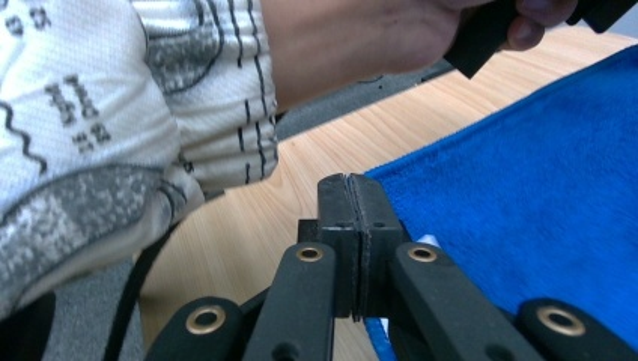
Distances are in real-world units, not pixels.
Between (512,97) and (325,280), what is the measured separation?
1.188 ft

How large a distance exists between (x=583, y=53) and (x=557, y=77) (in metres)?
0.072

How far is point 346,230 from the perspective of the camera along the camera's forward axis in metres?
0.077

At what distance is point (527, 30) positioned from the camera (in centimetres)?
17.6

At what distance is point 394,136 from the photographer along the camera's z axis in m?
0.319

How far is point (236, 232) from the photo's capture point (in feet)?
0.842

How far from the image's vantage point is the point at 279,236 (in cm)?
24.8

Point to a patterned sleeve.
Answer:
(113, 113)

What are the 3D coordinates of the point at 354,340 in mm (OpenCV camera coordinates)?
(21, 92, 187)

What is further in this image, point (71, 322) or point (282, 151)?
point (71, 322)

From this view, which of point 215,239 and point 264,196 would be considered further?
point 264,196

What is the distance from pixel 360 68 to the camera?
0.524 ft

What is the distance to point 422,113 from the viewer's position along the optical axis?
1.117 feet

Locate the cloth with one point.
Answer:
(527, 173)

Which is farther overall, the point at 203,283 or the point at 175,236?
the point at 175,236

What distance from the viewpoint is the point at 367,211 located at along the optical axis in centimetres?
8.4

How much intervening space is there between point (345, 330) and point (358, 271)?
0.427 feet

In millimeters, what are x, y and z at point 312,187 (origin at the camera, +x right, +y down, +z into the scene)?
(-5, 6, 282)
